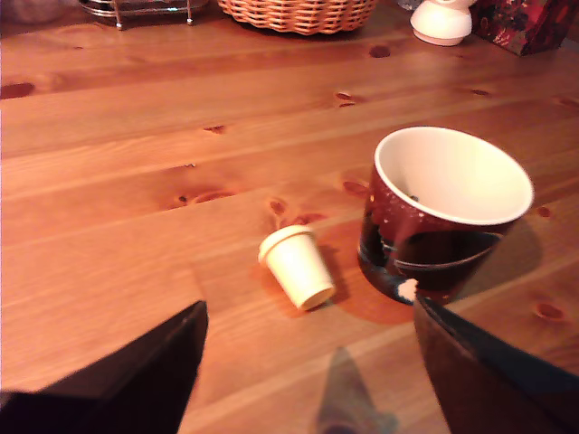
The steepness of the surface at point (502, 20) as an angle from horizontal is 90°.
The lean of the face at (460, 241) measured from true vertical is 5°.
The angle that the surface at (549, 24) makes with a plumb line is 1°.
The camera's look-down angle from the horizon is 44°.
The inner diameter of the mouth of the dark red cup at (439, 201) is 76 mm.
